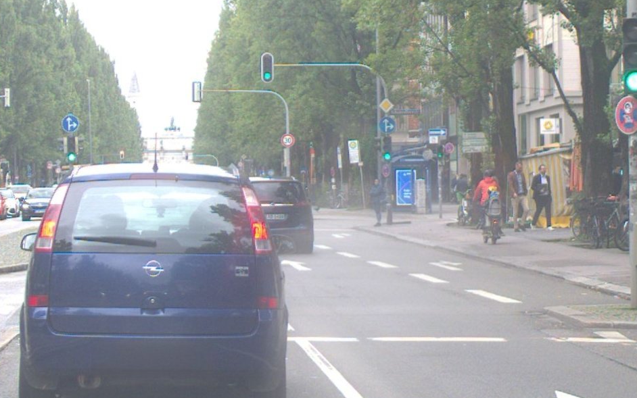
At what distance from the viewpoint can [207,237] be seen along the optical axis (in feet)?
46.7

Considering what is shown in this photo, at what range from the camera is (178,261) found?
13681mm

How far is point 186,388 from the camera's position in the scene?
1420cm

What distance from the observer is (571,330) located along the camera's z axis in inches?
932

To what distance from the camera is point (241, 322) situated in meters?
13.7

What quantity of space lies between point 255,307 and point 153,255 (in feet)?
2.26

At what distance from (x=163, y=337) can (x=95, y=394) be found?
0.82 metres

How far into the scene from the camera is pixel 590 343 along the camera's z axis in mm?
21865

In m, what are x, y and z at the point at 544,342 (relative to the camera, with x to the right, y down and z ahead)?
(2.09, 1.33, 21.69)

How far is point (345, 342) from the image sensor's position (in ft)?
71.9

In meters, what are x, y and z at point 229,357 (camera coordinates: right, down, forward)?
(-0.52, 0.92, 13.59)

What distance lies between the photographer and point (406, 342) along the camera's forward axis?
21.9 metres

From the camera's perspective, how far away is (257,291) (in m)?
13.7

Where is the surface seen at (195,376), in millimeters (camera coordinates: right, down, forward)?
(-711, 1026, 13435)
